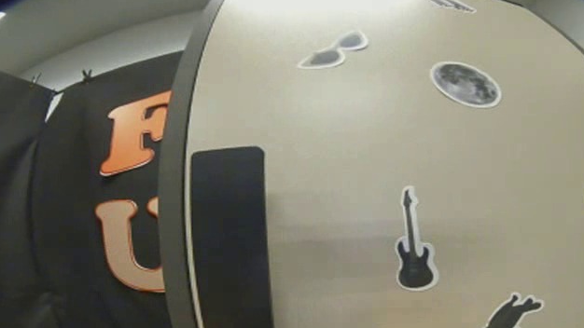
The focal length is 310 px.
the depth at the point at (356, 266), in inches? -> 5.2in
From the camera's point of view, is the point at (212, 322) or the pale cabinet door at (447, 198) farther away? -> the pale cabinet door at (447, 198)
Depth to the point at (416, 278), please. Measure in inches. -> 5.0in
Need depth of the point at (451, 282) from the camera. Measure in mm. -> 124mm
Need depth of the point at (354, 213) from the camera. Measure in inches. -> 5.6in
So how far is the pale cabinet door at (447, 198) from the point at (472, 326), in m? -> 0.081m
